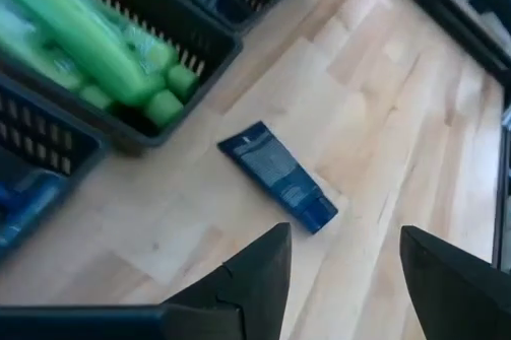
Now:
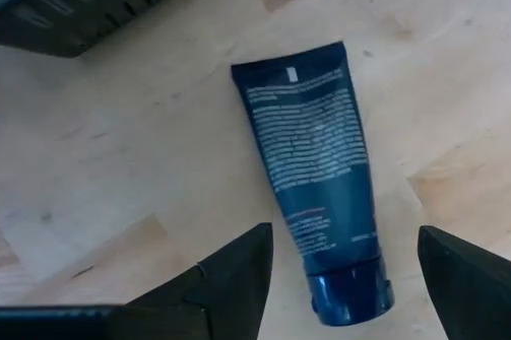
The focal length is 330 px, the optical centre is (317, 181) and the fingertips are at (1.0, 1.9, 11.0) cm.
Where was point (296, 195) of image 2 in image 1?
[279, 184]
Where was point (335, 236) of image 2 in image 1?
[305, 191]
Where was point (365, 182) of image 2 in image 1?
[302, 170]
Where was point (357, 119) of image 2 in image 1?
[285, 148]
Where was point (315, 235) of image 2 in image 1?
[297, 193]
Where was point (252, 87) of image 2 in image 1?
[234, 148]
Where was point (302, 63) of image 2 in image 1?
[248, 134]
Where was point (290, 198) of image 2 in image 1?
[278, 186]
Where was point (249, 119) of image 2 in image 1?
[239, 163]
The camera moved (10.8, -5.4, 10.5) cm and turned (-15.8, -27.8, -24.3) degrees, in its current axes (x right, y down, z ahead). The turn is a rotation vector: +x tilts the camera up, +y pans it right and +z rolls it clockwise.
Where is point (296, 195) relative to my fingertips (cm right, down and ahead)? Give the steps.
Match in image 1: (279, 184)
Lens distortion: small
Corrected for the turn = (279, 184) rotated by (15.8, 27.8, 24.3) degrees = (467, 108)
Shift in x = 467 - 296 = 171 px
Pixels from centre = 467 - 317 = 150 px
Depth = (focal length * move right - pixels from centre * move ahead) / shift = (330 * 10.8 - 150 * 10.5) / 171 = (3564 - 1575) / 171 = 1989 / 171 = 11.6 cm
Right of the camera = (x - centre x) * depth / focal length = (296 - 317) * 11.6 / 330 = -0.7 cm
Down from the camera = (y - centre y) * depth / focal length = (195 - 181) * 11.6 / 330 = 0.5 cm
From the fingertips = (right, down, depth) - fingertips = (-0.7, 0.5, 11.6) - (1.0, 1.9, 11.0) = (-1.7, -1.4, 0.6) cm
If I closed now, would that point be between the fingertips? maybe
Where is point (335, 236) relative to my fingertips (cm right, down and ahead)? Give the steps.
Match in image 1: (305, 191)
Lens distortion: small
Corrected for the turn = (305, 191) rotated by (15.8, 27.8, 24.3) degrees = (492, 126)
Shift in x = 492 - 335 = 157 px
Pixels from centre = 492 - 317 = 175 px
Depth = (focal length * move right - pixels from centre * move ahead) / shift = (330 * 10.8 - 175 * 10.5) / 157 = (3564 - 1837.5) / 157 = 1726.5 / 157 = 11.0 cm
Right of the camera = (x - centre x) * depth / focal length = (335 - 317) * 11.0 / 330 = 0.6 cm
Down from the camera = (y - centre y) * depth / focal length = (236 - 181) * 11.0 / 330 = 1.8 cm
From the fingertips = (right, down, depth) - fingertips = (0.6, 1.8, 11.0) - (1.0, 1.9, 11.0) = (-0.4, -0.1, 0.0) cm
If I closed now, would that point be between the fingertips? yes
